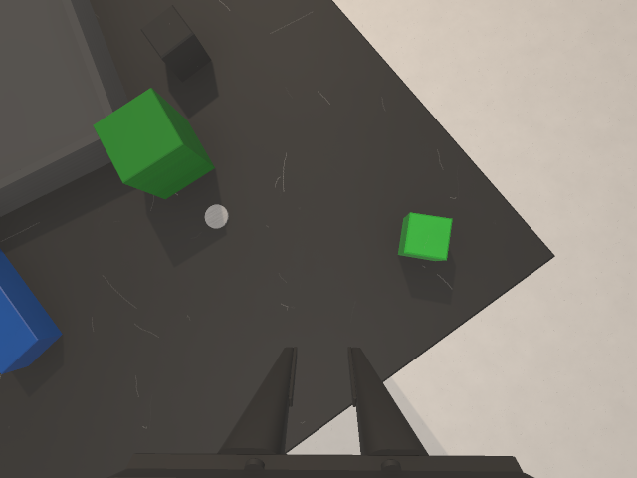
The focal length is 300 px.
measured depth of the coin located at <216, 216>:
10.2 inches.
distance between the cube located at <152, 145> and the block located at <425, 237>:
8.1 inches.
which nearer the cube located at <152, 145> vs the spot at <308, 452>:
The cube located at <152, 145>.
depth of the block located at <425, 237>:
8.4 inches.
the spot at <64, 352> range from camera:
10.4 inches.
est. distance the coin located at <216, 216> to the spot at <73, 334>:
6.4 inches.
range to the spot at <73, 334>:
10.4 inches.
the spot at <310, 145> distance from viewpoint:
10.2 inches.
